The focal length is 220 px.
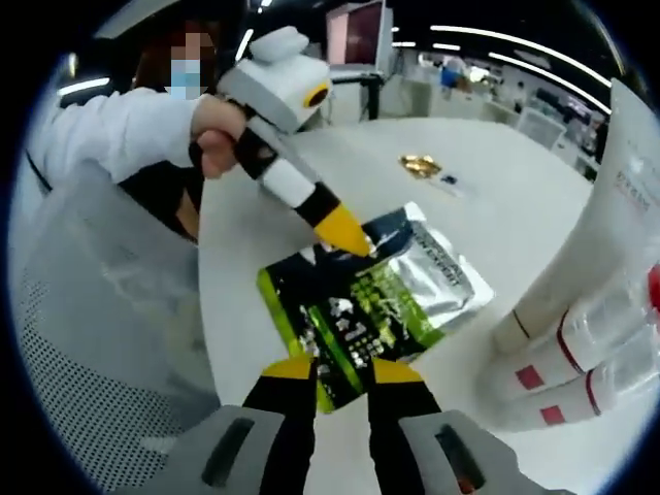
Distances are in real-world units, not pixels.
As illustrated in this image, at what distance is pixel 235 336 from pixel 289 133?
0.177 m

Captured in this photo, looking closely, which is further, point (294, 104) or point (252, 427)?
point (294, 104)

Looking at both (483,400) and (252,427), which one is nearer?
(252,427)

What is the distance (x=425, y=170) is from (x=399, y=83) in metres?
3.483

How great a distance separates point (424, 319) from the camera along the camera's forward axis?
0.461 feet

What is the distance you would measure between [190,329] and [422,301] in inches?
7.63

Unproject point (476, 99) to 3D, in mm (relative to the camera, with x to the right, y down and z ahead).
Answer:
(1468, -1733, 1586)

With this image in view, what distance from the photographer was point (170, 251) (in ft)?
0.591

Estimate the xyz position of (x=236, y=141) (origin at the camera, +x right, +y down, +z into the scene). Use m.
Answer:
(-0.079, -0.085, 0.131)

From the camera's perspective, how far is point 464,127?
0.496 m

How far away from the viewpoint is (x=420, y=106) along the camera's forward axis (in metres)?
2.574

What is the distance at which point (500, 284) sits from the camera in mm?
159

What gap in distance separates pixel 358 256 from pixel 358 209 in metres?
0.078

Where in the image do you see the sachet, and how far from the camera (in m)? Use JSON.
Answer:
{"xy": [382, 284], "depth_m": 0.158}

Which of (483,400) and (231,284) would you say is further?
(231,284)

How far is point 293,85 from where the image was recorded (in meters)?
0.108

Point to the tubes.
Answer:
(593, 309)

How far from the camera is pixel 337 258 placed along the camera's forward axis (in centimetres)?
17.1

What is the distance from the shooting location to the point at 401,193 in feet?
0.822
